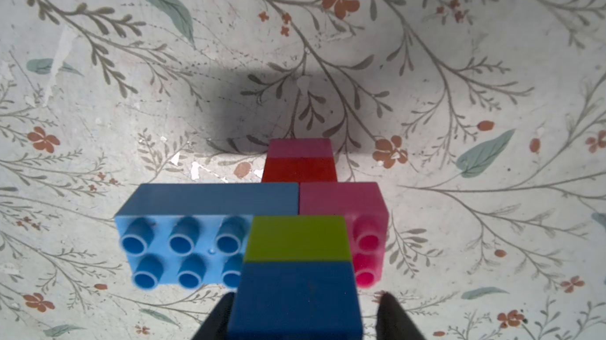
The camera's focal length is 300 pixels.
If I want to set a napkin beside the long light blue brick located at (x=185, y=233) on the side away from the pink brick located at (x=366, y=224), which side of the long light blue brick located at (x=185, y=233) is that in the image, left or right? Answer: left
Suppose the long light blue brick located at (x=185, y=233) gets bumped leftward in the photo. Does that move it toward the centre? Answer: no
